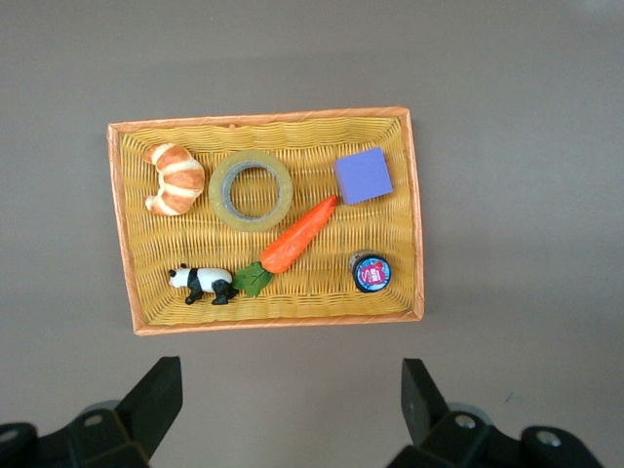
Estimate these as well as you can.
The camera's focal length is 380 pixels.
Work out where to send the fingers, relative to themselves, to reach the tray @ column 262, row 116. A rough figure will do. Answer: Roughly 2 in left, 7 in up and 13 in forward.
How far away does the robot bases @ column 158, row 405 sit from the point where this was shot? A rough figure will do. Answer: About 5 in from the camera.
The gripper must shift which way to line up with the robot bases @ column 158, row 405, left or right? Answer: Confirmed: left.
